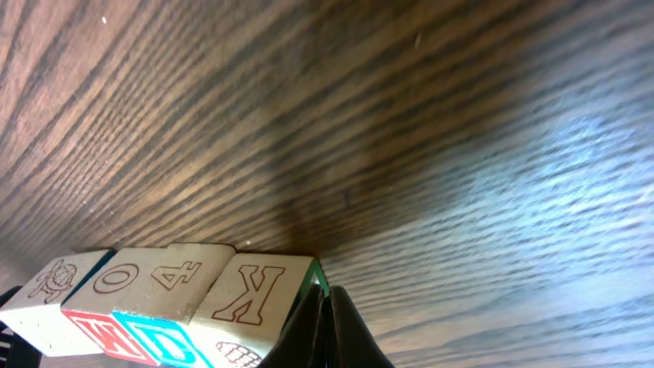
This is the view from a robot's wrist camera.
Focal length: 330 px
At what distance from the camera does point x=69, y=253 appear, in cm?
roughly 15.8 cm
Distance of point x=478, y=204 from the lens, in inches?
roughly 3.0 in
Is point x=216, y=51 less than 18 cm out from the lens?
yes
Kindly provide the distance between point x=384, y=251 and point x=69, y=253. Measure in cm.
roughly 15.4 cm
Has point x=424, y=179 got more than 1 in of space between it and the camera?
yes
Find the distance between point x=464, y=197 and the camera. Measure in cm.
roughly 7.7 cm
